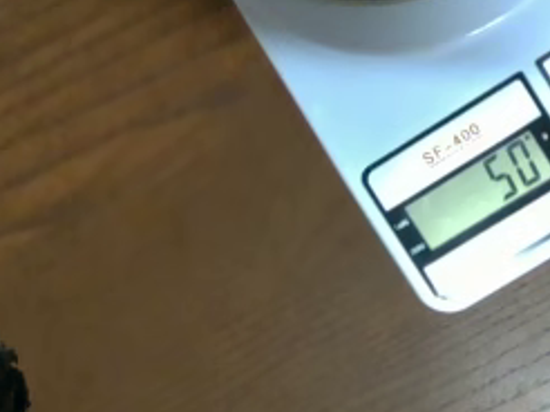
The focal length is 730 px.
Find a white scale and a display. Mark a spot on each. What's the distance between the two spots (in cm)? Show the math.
White scale: at (508, 130), depth ≈ 25.5 cm
Display: at (499, 180), depth ≈ 25.6 cm
Gap across the image ≈ 1.8 cm
Depth gap = 25.6 − 25.5 = 0.1 cm
Distance = √(gap across the image² + depth gap²) = √(1.8² + 0.1²) = 1.8 cm
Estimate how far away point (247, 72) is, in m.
0.29
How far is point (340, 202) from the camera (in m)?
0.28
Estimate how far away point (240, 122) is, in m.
0.29
